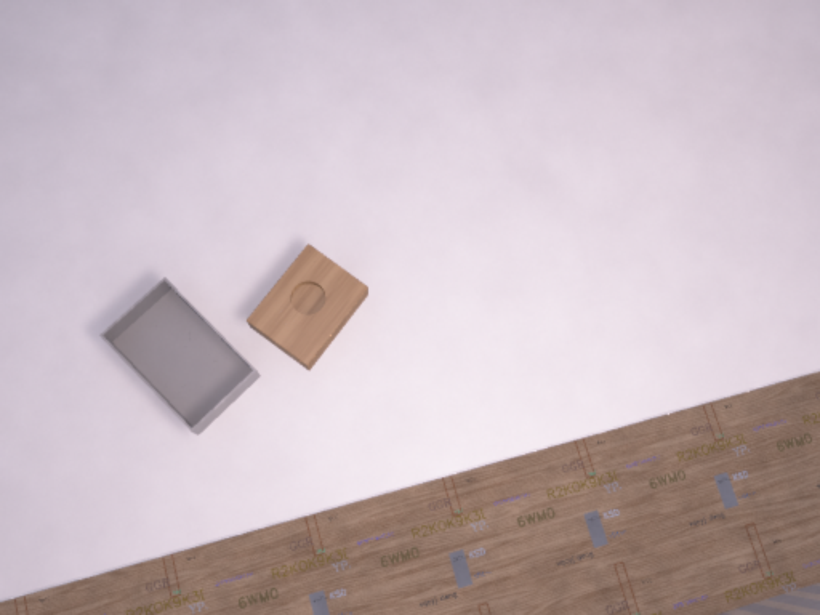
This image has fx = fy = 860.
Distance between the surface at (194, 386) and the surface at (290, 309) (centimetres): 11.1
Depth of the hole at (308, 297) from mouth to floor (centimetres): 1.0
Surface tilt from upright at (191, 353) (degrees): 90
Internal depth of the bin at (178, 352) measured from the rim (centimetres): 2.9
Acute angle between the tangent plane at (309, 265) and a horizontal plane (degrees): 0
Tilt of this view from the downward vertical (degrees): 14
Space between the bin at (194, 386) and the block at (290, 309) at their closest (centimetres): 2.4
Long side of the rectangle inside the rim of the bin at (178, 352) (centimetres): 11.4
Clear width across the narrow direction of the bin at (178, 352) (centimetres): 7.1
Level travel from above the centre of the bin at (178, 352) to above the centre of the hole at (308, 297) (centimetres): 12.3
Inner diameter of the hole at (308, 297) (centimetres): 3.1
